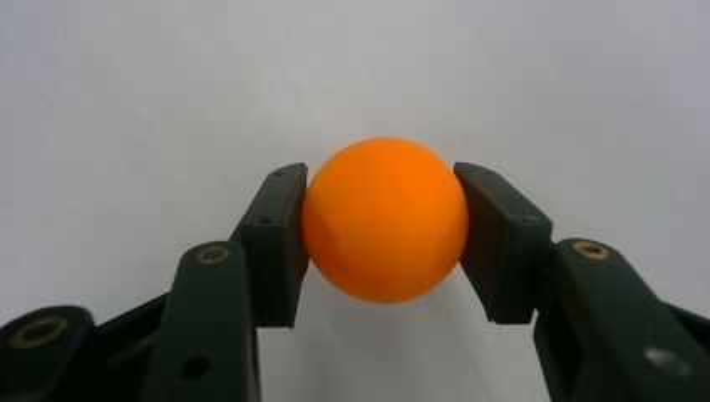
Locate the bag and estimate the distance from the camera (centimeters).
Not in view

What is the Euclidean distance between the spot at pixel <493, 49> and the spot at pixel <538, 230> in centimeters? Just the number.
10.4

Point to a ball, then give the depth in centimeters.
<384, 220>, 8.5 cm

